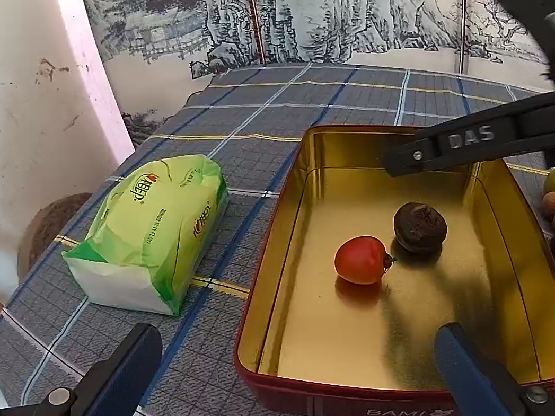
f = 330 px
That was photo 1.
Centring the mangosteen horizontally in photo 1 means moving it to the left.
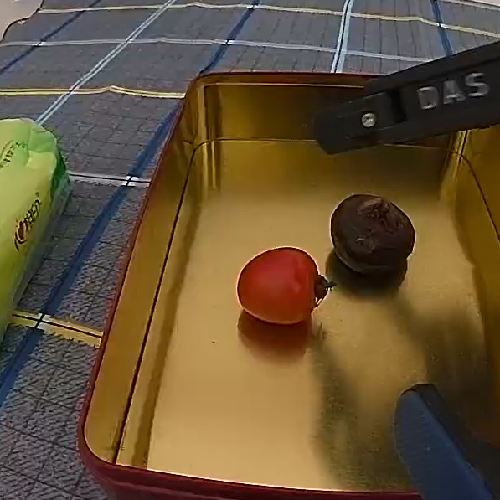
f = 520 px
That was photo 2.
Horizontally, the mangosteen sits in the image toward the right.
